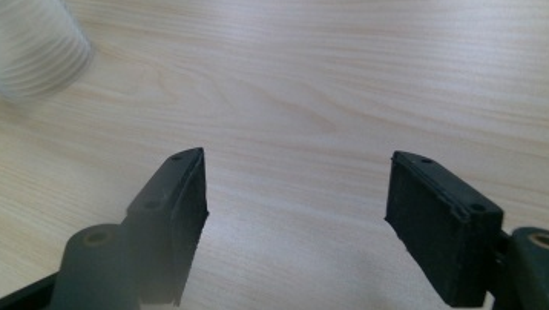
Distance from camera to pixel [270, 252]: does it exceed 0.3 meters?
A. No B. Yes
A
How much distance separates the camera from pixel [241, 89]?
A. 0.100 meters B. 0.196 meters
B
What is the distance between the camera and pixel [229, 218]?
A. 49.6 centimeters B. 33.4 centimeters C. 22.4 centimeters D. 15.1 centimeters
D
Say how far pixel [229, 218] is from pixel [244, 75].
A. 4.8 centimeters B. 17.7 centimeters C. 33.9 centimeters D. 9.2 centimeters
D
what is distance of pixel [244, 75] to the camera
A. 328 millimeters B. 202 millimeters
B
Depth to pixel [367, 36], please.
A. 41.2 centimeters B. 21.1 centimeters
B
